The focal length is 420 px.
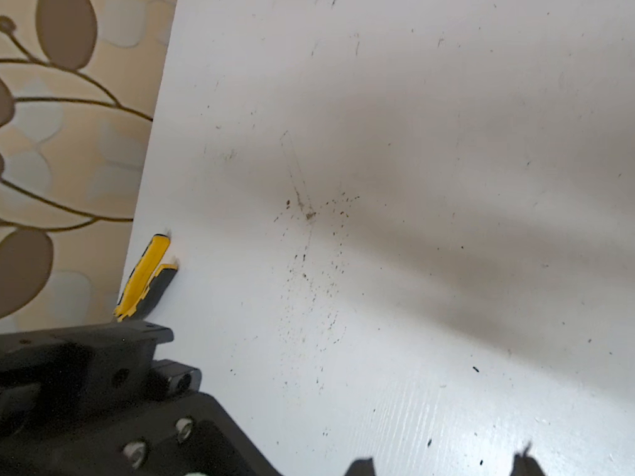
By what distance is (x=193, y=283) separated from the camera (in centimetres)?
49.2

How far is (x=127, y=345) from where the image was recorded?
0.16 m

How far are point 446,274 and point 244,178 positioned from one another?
0.25m

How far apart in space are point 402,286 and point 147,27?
1.838 feet

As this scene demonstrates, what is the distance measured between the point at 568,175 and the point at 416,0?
6.75 inches

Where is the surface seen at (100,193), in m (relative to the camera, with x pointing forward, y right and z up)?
(0.678, -0.274, 0.056)

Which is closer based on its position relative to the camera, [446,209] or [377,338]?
[446,209]

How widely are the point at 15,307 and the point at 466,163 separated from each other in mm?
616

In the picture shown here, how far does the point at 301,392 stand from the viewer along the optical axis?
342mm

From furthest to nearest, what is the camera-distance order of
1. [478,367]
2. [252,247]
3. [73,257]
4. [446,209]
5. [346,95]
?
[73,257] → [252,247] → [346,95] → [446,209] → [478,367]

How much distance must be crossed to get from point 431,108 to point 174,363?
0.654 feet

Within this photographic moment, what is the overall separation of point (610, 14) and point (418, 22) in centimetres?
13.3

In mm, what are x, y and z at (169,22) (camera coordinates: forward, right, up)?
(679, -193, 283)

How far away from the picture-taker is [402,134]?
0.950ft

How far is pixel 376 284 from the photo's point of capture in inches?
11.58

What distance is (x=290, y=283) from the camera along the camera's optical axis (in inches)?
14.50

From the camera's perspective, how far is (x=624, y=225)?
0.563 ft

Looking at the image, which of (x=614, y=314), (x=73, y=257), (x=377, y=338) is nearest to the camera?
(x=614, y=314)

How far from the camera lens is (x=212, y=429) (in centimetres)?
16.6

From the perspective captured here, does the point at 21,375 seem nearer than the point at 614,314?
Yes

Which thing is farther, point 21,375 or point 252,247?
point 252,247

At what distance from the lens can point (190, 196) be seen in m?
0.52

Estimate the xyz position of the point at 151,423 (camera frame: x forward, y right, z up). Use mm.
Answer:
(154, -49, -55)
